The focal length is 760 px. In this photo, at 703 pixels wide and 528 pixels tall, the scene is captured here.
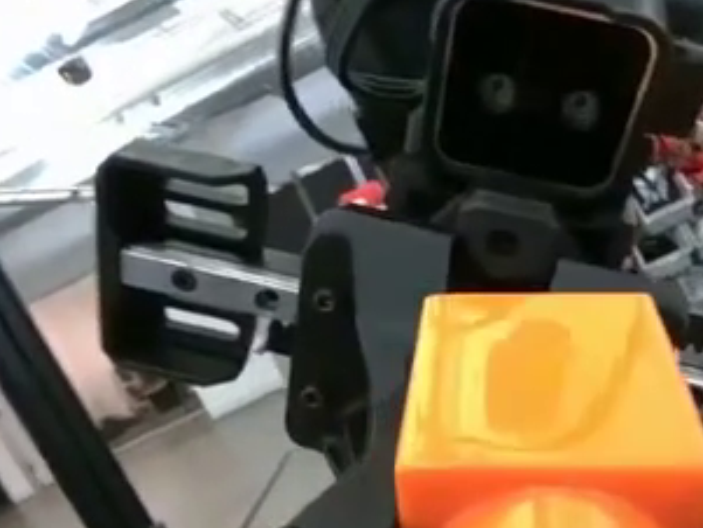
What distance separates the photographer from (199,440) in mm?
5295

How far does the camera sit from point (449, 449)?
0.07 meters

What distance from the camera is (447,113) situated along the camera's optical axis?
0.553 ft

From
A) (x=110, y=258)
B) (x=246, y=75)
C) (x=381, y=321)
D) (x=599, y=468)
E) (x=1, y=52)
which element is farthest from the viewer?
(x=246, y=75)

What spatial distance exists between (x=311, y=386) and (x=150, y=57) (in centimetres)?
467.2

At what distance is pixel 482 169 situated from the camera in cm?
17.3

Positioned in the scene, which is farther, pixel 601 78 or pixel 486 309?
pixel 601 78

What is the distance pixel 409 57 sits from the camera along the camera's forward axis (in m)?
0.23

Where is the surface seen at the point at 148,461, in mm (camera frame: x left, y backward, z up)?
(1346, -5194, -1334)

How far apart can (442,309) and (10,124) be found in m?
4.94

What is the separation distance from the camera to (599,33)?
0.499ft

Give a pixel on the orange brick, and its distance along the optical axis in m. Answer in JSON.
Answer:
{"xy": [557, 498], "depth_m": 0.070}

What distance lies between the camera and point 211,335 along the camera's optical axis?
7.57 inches

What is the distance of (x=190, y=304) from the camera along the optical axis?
19.1 centimetres

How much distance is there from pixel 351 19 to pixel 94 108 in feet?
15.74

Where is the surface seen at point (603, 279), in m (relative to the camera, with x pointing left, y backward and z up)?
(-0.055, -0.159, -0.003)

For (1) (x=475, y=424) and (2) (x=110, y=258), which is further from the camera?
(2) (x=110, y=258)
